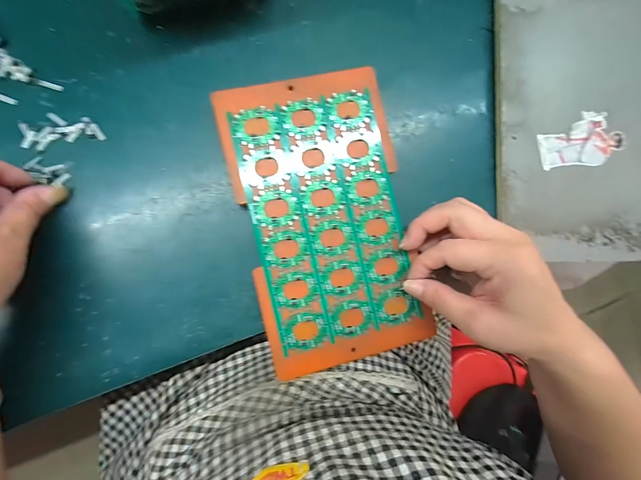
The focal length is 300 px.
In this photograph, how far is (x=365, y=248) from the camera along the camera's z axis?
0.253 m

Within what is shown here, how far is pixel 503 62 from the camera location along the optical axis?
0.906 feet

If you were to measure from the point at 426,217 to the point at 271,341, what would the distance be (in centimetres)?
15.5

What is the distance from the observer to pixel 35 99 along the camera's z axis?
236 mm

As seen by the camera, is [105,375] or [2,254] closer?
[2,254]

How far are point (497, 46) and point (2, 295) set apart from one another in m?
0.433

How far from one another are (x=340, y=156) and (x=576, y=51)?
25.4 centimetres

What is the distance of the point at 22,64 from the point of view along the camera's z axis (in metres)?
0.236

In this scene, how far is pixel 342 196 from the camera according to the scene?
0.251 m

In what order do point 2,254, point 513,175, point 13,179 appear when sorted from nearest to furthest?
point 2,254 → point 13,179 → point 513,175

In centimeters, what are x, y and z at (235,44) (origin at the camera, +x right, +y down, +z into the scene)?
(-7.4, -17.0, 26.1)

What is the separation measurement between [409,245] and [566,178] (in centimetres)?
17.8

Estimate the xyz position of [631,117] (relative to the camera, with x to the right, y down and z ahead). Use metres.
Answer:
(0.302, -0.120, 0.292)

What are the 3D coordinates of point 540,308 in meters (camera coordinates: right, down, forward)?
(0.142, 0.044, 0.193)

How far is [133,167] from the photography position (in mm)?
250

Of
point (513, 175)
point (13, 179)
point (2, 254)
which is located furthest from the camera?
point (513, 175)

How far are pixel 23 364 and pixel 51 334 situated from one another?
0.095 ft

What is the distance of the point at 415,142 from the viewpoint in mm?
277

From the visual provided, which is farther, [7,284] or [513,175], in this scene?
[513,175]

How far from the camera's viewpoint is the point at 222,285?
0.251 m

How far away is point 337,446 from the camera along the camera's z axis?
20.2 cm

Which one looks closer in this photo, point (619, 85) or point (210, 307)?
point (210, 307)

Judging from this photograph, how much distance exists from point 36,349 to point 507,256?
347 mm
